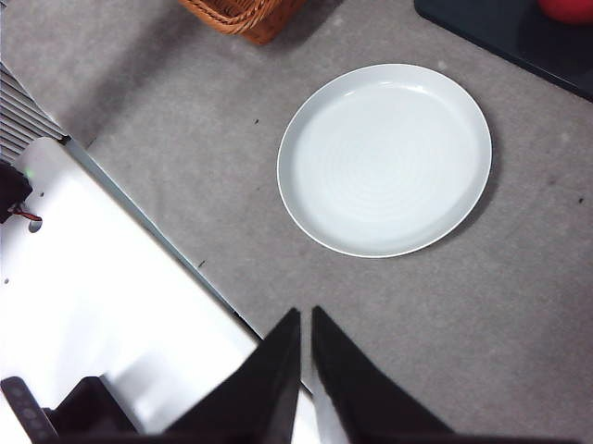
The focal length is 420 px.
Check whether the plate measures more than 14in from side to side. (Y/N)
N
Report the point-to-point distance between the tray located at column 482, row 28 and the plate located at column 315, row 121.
About 6.8in, straight-line.
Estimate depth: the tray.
Roughly 15.2in.
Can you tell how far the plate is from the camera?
16.1in, roughly.
